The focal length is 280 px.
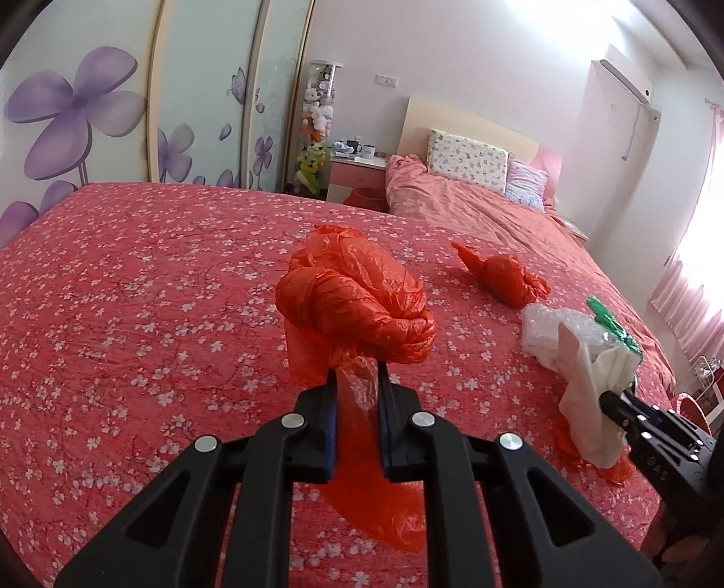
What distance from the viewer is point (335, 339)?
0.104m

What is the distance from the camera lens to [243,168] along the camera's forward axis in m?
1.432

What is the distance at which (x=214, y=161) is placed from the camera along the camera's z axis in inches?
44.06

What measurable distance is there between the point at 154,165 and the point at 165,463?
35.52 inches

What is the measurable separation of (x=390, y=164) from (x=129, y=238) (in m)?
1.847

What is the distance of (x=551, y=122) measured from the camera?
1.773 metres

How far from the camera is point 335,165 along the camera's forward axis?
6.142ft

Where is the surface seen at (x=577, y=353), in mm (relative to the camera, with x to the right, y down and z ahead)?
(172, 47, 177)

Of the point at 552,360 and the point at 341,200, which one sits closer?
the point at 552,360

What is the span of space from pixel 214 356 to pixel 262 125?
5.715 ft

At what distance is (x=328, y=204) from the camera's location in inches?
17.18

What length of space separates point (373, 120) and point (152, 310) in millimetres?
2263

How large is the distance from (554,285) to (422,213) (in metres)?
0.930

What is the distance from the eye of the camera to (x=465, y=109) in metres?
1.843

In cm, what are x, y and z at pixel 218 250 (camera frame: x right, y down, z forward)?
(-16.0, -4.9, 28.8)

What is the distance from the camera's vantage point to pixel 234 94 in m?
1.035

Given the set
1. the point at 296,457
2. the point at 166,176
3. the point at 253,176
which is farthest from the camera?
the point at 253,176

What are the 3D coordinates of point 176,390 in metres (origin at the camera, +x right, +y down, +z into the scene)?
(-0.125, 0.066, 0.156)

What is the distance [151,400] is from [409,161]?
2.067 m

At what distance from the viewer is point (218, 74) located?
32.66 inches

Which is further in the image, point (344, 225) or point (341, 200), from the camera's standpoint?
point (341, 200)

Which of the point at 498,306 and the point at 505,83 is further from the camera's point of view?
the point at 505,83

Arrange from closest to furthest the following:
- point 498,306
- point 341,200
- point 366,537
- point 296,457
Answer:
point 296,457 < point 366,537 < point 498,306 < point 341,200
